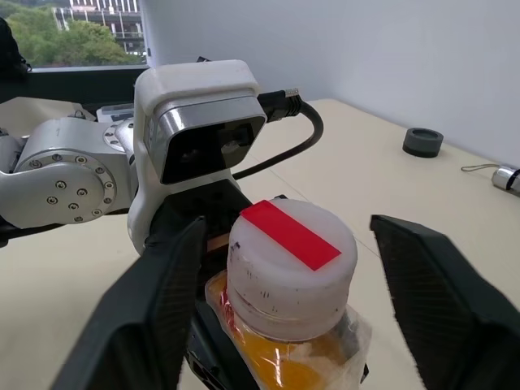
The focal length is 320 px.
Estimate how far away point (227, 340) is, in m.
0.109
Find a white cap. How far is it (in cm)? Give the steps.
Location: (288, 301)
Endpoints: (228, 264), (352, 276)
Size in the image = sqrt((352 - 228)^2 + (276 - 264)^2) = 125 px
Actual size ≈ 3.8 cm
Depth = focal length * actual size / size in the image = 320 * 3.8 / 125 = 9.7 cm
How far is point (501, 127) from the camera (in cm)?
57.4
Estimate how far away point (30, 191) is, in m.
0.186
